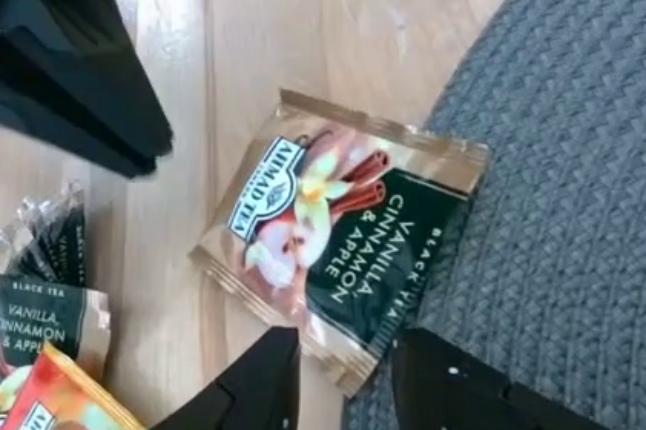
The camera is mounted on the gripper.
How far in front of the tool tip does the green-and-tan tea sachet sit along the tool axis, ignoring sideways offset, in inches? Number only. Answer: 1.3
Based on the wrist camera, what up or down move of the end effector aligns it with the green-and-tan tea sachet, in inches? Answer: up: 0.3
